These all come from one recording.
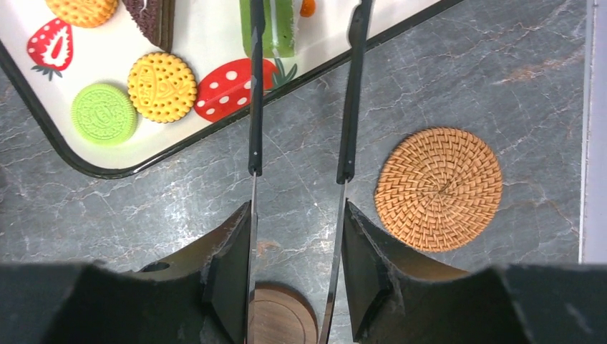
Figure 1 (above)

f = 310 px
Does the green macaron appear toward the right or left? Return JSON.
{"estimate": "left"}
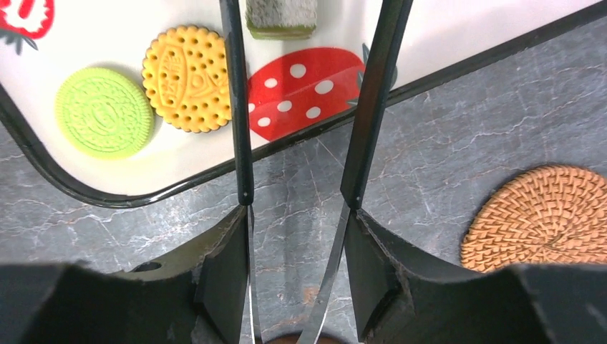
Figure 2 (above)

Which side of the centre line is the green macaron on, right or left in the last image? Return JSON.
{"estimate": "left"}
